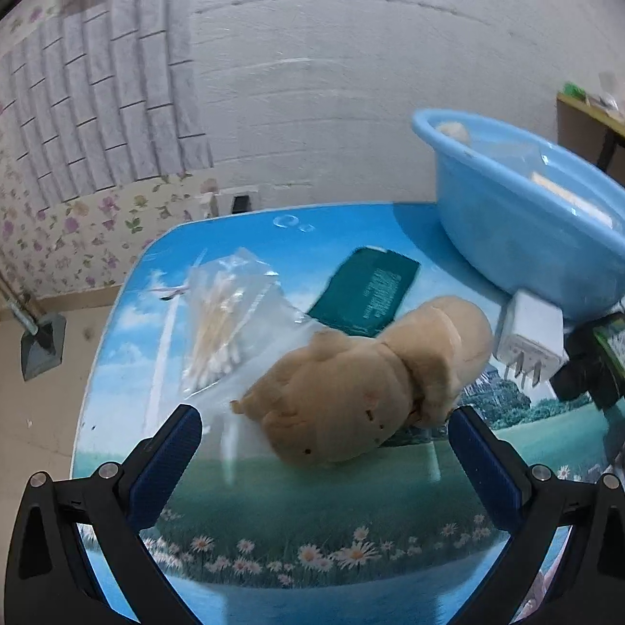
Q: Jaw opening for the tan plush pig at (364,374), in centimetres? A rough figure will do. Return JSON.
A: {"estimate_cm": 4}
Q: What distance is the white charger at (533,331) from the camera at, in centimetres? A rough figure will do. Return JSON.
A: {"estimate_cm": 13}
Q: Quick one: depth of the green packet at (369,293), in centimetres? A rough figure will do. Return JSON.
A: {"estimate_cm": 17}
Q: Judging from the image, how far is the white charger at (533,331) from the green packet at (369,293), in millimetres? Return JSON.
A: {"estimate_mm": 100}
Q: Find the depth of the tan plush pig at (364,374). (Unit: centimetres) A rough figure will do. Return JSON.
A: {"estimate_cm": 10}
